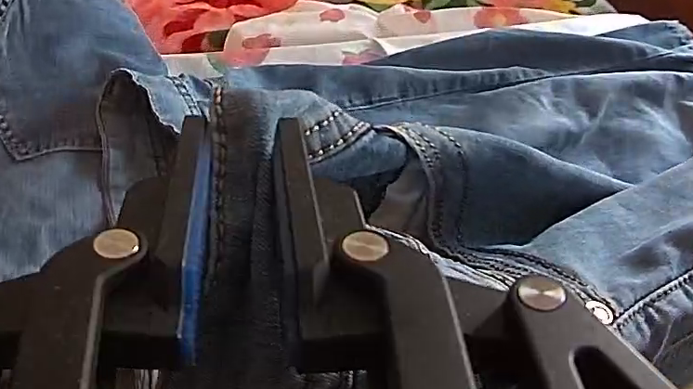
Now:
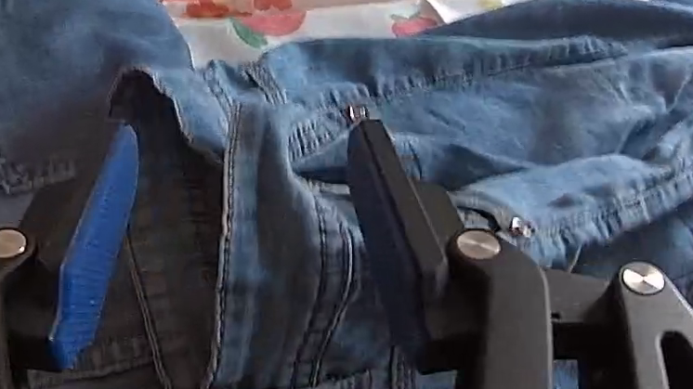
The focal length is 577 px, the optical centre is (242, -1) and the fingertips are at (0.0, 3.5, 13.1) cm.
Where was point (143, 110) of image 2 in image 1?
[125, 101]
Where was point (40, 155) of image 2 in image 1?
[45, 134]
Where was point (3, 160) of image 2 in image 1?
[15, 139]
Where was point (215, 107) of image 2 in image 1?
[181, 101]
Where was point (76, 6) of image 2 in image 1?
[79, 29]
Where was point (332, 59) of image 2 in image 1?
[283, 81]
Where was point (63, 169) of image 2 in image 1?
[62, 144]
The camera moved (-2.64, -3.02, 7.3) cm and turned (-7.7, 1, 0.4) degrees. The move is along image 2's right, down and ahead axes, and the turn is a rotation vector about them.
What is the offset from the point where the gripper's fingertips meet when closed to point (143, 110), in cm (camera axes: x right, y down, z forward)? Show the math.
Same point in image 1: (125, 101)
Lens distortion: small
With the camera's turn undone = (125, 101) rotated by (7.7, -1, -0.4) degrees = (117, 23)
Disparity in y = 23 − 110 = -87 px
Pixels from centre = 23 − (-1) = 24 px
Depth = (focal length × move down − pixels from centre × move ahead) ÷ disparity = (577 × (-3.02) − 24 × 7.3) ÷ (-87) = (-1742.54 − 175.2) ÷ (-87) = -1917.74 ÷ (-87) = 22.0 cm
Right of the camera ≈ -3.9 cm
Down from the camera ≈ 4.4 cm
Offset = (right, down, depth) − fingertips = (-3.9, 4.4, 22.0) − (0.0, 3.5, 13.1) = (-3.9, 0.9, 8.9) cm
Would closing now pinch that exact spot? no
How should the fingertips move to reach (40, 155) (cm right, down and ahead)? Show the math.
Same point in image 1: (45, 134)
Lens distortion: large, but it has little effect on this depth
With the camera's turn undone = (45, 134) rotated by (7.7, -1, -0.4) degrees = (39, 56)
Disparity in y = 56 − 155 = -99 px
Pixels from centre = 56 − (-1) = 57 px
Depth = (focal length × move down − pixels from centre × move ahead) ÷ disparity = (577 × (-3.02) − 57 × 7.3) ÷ (-99) = (-1742.54 − 416.1) ÷ (-99) = -2158.64 ÷ (-99) = 21.8 cm
Right of the camera ≈ -8.2 cm
Down from the camera ≈ 6.3 cm
Offset = (right, down, depth) − fingertips = (-8.2, 6.3, 21.8) − (0.0, 3.5, 13.1) = (-8.2, 2.8, 8.7) cm
Would closing now pinch that exact spot? no
